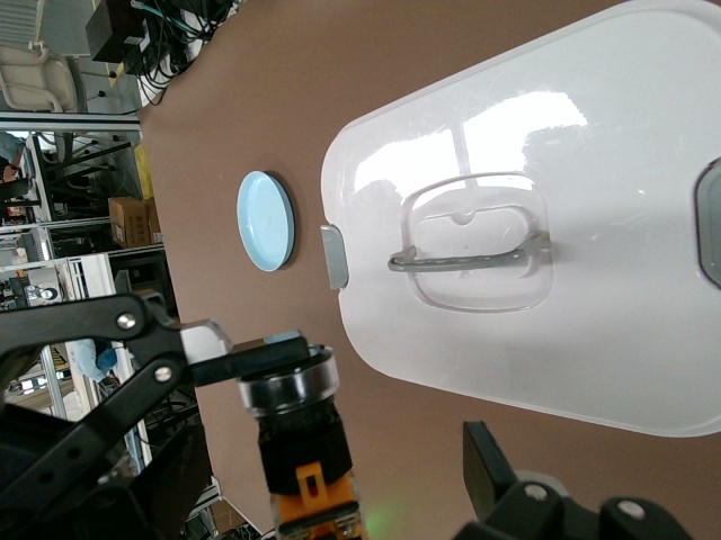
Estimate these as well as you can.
Measured from the camera, the closer of the point at [316, 507] and the point at [671, 46] is the point at [316, 507].
Comparing the point at [323, 488] and the point at [364, 213], the smaller distance from the camera belongs to the point at [323, 488].
The z-distance from the camera to the orange switch at [300, 432] is 151 mm.
Between the point at [316, 507] and the orange switch at [300, 432], the distance is 26 mm.
The point at [151, 381] is at a depth of 142 mm.
Seen from the camera, the point at [92, 315] lies at a depth of 135 mm.
